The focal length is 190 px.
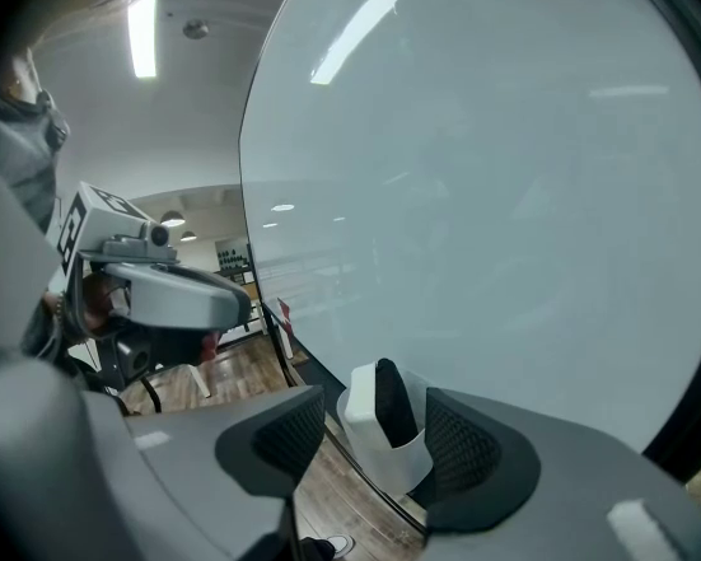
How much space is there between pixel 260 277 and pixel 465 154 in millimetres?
898

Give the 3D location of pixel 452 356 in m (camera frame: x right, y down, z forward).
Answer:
(0.071, 0.054, 0.117)

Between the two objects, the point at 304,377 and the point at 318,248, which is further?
the point at 304,377

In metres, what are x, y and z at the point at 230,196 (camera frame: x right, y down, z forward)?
(-2.939, -2.060, 4.239)

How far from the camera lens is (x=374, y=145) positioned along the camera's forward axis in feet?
0.453

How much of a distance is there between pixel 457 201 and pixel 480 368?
0.345ft

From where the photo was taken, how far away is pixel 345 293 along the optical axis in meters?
0.226

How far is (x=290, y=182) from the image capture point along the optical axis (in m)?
0.307

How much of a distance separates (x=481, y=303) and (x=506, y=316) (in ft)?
0.053

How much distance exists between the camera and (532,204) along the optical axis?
0.206 ft

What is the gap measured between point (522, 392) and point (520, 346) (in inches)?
1.24

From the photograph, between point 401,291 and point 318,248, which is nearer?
point 401,291

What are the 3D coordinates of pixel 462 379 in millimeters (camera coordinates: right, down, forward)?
(78, 70, 111)

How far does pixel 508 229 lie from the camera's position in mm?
75

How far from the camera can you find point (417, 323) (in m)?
0.140

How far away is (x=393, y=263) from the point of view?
150mm

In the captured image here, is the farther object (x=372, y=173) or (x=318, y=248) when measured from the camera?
(x=318, y=248)

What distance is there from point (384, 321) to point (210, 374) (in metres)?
2.492

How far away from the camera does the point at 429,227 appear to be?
116 millimetres

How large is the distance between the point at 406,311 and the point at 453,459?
0.108m

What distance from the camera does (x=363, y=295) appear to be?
0.645 ft

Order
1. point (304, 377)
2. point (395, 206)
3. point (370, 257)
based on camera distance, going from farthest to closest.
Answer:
1. point (304, 377)
2. point (370, 257)
3. point (395, 206)

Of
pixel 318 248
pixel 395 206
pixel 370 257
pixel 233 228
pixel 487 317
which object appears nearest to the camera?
pixel 487 317
